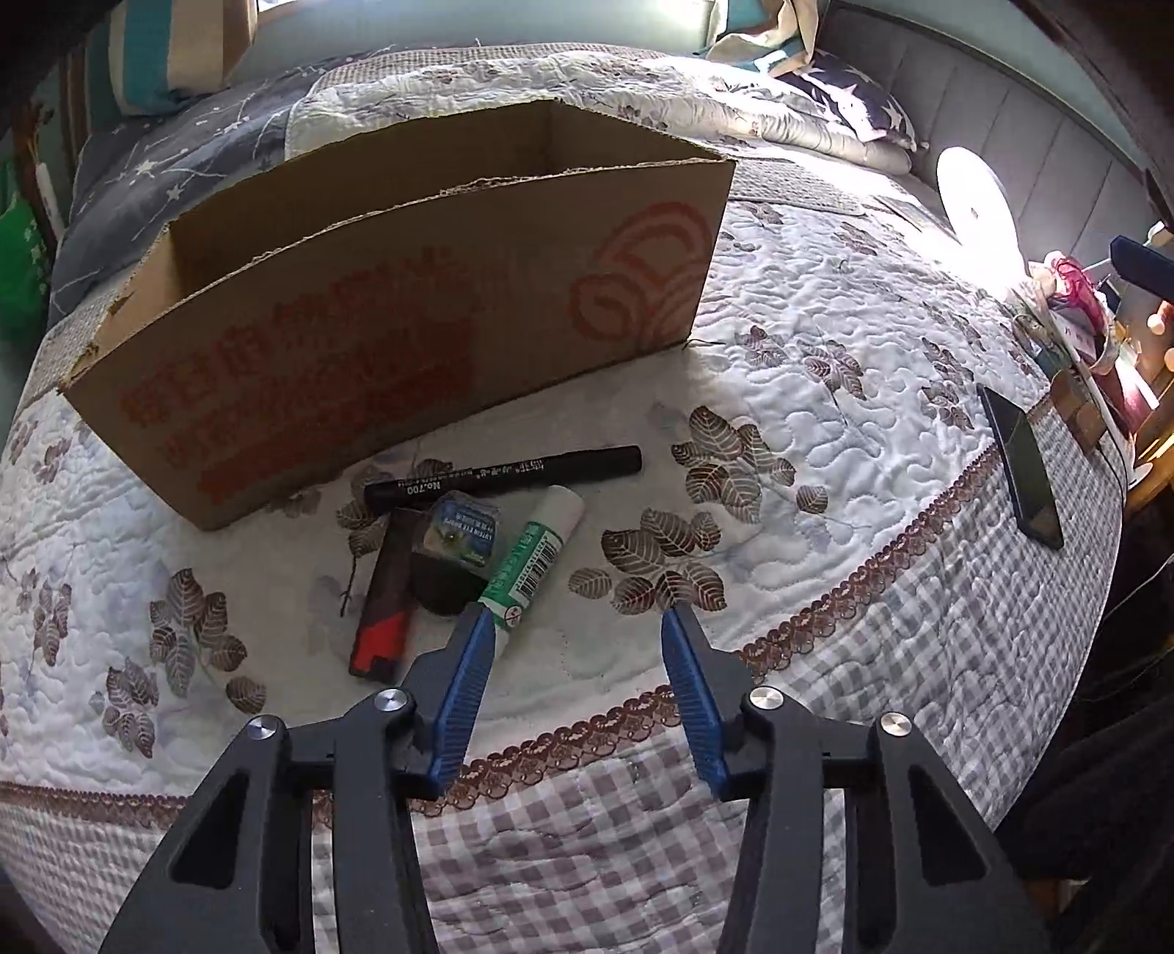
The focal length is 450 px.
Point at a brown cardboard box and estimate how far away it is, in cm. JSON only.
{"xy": [412, 309], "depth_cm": 16.2}
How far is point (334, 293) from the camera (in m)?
0.14
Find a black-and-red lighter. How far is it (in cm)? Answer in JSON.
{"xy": [386, 595], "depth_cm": 17.5}
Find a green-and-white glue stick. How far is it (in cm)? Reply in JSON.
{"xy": [533, 558], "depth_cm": 18.1}
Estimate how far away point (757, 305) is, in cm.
30.5
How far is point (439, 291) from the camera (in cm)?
16.2
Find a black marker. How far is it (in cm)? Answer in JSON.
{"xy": [507, 474], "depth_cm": 20.4}
